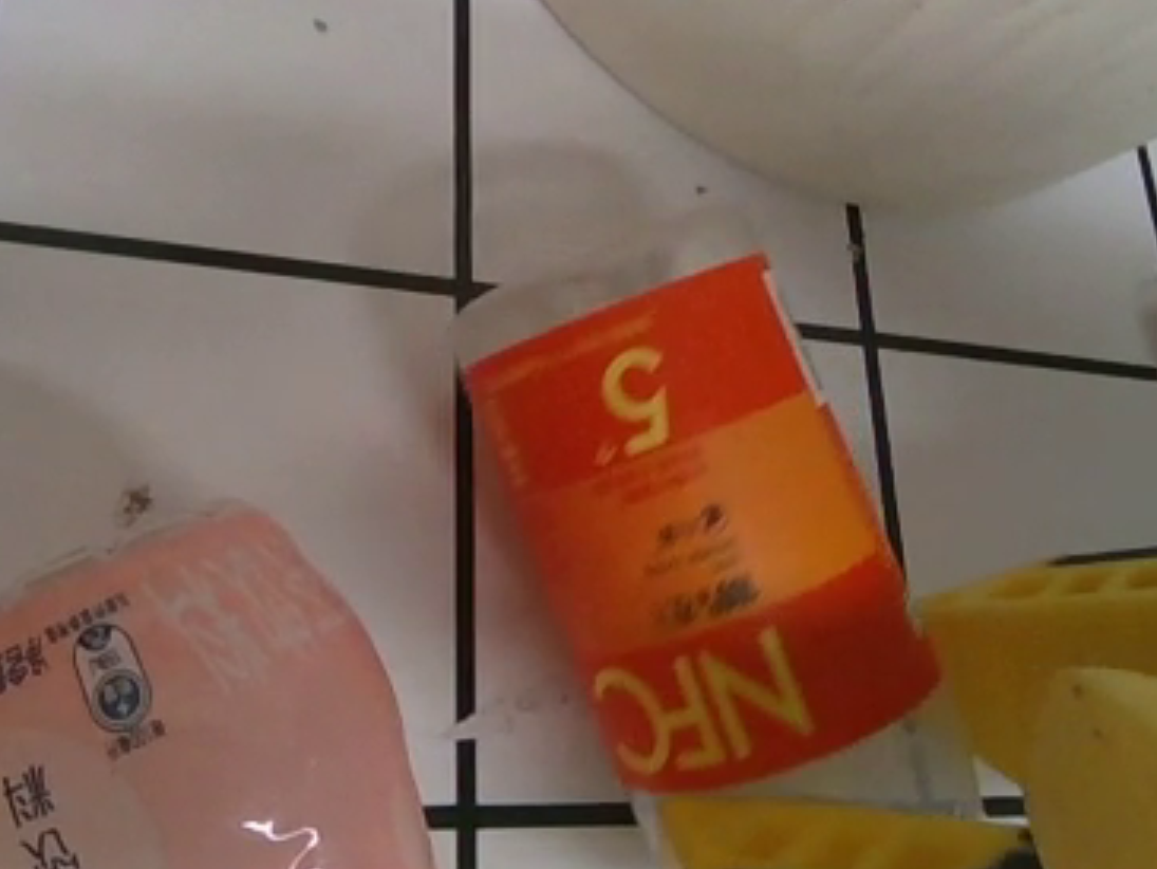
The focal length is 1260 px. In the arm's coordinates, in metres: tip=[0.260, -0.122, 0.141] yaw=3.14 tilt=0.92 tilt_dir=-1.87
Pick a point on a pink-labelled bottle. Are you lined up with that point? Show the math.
Pink-labelled bottle: pixel (194, 803)
Going straight down, the gripper lands at: (255, 754)
Gap right in the image ≈ -0.007 m
Gap up in the image ≈ -0.005 m
Image right, in the arm's axes = (cos(yaw), sin(yaw)) = (cos(3.14), sin(3.14)) = (-1.000, 0.002)
Image up, in the arm's axes = (-sin(yaw), cos(yaw)) = (-0.002, -1.000)
Move = gap right * image right + gap up * image up = -0.007 * (-1.000, 0.002) + (-0.005) * (-0.002, -1.000) = (0.007, 0.005) m
New position = tip + move = (0.260, -0.122) + (0.007, 0.005) = (0.267, -0.117) m
Length of the move = sqrt(0.007^2 + 0.005^2) = 0.009 m
Lined up (within 0.02 m)? 0.009 < 0.02, so yes
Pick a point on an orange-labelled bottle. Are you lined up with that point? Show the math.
Orange-labelled bottle: pixel (702, 550)
Going straight down, the gripper lands at: (255, 754)
Gap right in the image ≈ 0.071 m
Gap up in the image ≈ 0.031 m
Image right, in the arm's axes = (cos(yaw), sin(yaw)) = (cos(3.14), sin(3.14)) = (-1.000, 0.002)
Image up, in the arm's axes = (-sin(yaw), cos(yaw)) = (-0.002, -1.000)
Move = gap right * image right + gap up * image up = 0.071 * (-1.000, 0.002) + 0.031 * (-0.002, -1.000) = (-0.071, -0.031) m
New position = tip + move = (0.260, -0.122) + (-0.071, -0.031) = (0.189, -0.153) m
Length of the move = sqrt((-0.071)^2 + (-0.031)^2) = 0.077 m
Lined up (within 0.02 m)? 0.077 >= 0.02, so no
